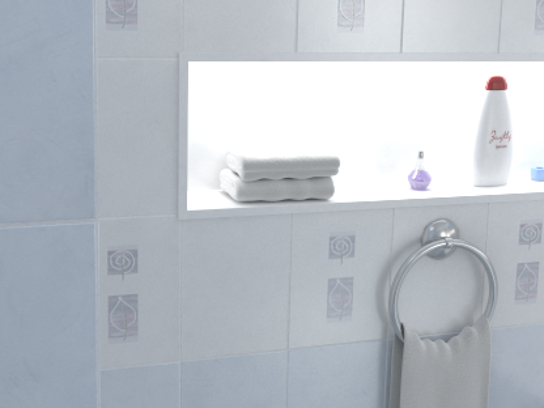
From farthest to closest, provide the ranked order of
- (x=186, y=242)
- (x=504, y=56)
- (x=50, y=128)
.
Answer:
(x=504, y=56) > (x=186, y=242) > (x=50, y=128)

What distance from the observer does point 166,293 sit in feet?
8.31

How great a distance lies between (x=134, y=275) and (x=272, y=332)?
1.17 feet

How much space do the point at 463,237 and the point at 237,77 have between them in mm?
658

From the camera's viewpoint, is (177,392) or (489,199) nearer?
(177,392)

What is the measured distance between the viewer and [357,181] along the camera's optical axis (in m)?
2.85

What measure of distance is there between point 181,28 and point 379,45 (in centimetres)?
46

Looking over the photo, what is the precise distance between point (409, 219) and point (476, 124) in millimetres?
312

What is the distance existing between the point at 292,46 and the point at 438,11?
1.19 ft

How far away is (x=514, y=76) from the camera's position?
294 cm

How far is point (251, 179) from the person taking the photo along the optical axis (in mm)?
2569

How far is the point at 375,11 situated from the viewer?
2.56 m

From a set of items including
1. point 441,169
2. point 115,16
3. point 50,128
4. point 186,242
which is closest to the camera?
point 50,128

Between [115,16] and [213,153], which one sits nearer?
[115,16]

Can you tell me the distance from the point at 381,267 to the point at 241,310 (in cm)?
35

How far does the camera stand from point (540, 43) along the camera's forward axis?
2.72m

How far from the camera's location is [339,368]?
2.72 meters

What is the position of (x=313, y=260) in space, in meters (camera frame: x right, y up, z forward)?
(0.09, -0.13, 2.64)

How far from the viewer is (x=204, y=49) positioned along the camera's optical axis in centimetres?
245

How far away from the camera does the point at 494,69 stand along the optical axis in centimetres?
291

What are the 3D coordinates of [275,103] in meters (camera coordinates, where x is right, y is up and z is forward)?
(0.01, 0.23, 2.73)

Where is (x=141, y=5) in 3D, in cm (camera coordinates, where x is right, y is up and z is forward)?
(-26, 40, 239)

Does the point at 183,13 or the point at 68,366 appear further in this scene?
the point at 183,13
